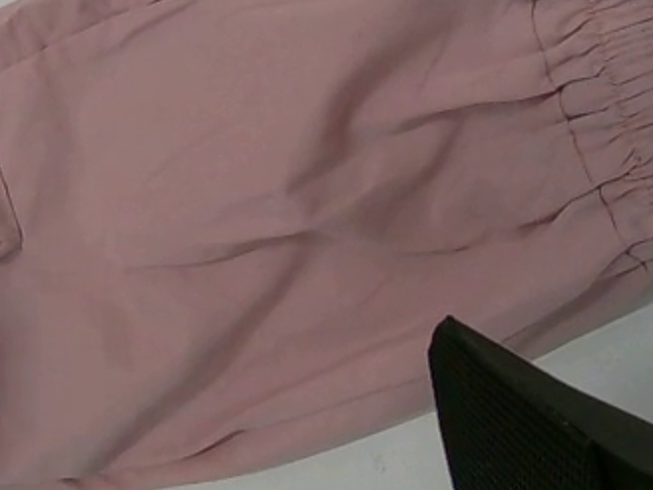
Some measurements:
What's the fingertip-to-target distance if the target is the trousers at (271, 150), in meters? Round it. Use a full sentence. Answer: The gap between the jaw tips and the trousers at (271, 150) is about 0.19 meters.
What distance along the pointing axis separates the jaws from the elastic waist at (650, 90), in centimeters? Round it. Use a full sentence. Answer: The forward distance from the fingertips along the approach axis to the elastic waist at (650, 90) is 13 centimeters.
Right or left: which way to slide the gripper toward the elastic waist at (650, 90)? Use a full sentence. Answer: To grasp the elastic waist at (650, 90), the jaws have to slide right.
